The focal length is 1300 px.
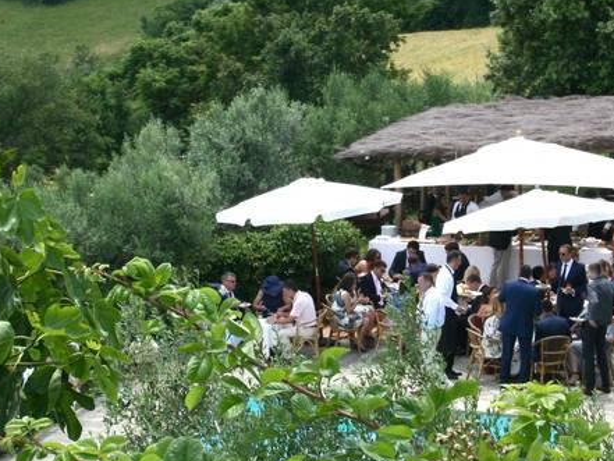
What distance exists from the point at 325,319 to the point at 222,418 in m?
11.4

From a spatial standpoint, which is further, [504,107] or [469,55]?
[469,55]

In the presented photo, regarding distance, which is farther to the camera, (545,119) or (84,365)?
(545,119)

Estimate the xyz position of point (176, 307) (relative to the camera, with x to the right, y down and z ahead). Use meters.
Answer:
(-0.33, 0.19, 3.31)

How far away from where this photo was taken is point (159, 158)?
18.3 m

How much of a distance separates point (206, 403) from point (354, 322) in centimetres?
653

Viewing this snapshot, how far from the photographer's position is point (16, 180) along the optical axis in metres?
2.97

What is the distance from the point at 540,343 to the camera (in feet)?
38.9

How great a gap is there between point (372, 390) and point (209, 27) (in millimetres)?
42061

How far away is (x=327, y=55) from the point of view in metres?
31.8

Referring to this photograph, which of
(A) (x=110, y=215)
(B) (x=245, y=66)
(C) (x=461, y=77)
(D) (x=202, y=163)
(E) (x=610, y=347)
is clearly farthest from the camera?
(C) (x=461, y=77)

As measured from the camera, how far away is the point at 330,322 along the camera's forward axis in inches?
558

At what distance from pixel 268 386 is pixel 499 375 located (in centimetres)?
981

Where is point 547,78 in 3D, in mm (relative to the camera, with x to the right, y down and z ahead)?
(4660, -2936, 25085)

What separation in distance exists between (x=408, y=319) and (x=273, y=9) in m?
27.5

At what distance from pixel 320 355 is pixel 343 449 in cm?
20

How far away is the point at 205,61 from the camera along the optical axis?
38.9 metres

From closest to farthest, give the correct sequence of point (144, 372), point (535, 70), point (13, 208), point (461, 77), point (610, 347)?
point (13, 208) < point (144, 372) < point (610, 347) < point (535, 70) < point (461, 77)

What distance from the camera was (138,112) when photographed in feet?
144

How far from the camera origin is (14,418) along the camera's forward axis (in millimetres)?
2932

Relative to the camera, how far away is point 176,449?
79.6 inches

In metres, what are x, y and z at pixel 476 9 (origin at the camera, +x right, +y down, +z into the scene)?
(7.70, -10.03, 58.67)

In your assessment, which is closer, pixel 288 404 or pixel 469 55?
pixel 288 404
